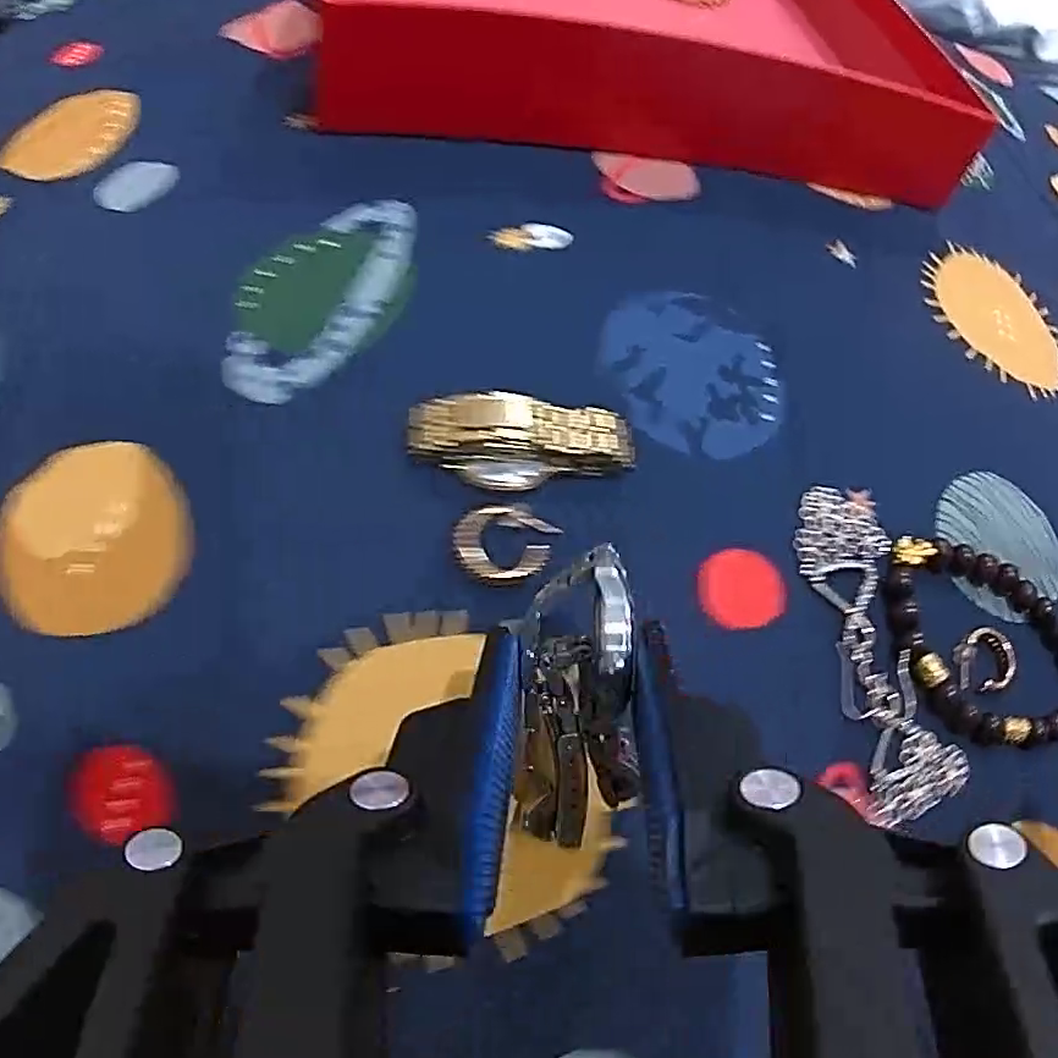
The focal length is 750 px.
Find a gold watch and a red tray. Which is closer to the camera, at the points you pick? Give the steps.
Gold watch: at (494, 437), depth ≈ 16.1 cm
Red tray: at (805, 80), depth ≈ 21.5 cm
Compare the depths: 16.1 < 21.5
Answer: gold watch
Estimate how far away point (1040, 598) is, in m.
0.18
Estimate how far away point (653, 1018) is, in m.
0.11
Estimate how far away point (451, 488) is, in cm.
16.3
